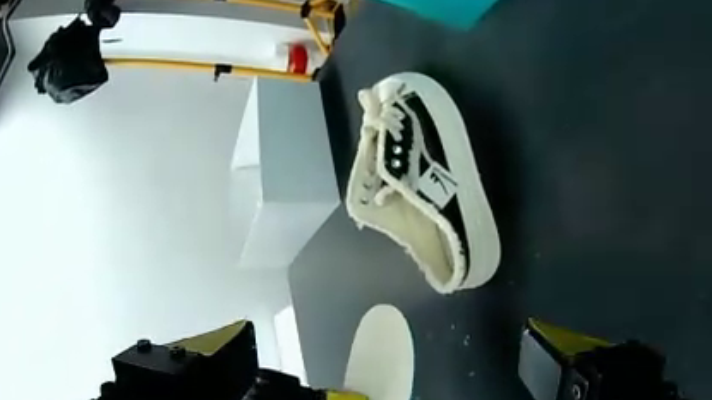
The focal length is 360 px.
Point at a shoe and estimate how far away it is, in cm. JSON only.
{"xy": [414, 187], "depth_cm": 32.1}
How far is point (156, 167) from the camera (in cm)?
158.7
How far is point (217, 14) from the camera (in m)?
1.887
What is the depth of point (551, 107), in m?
0.281
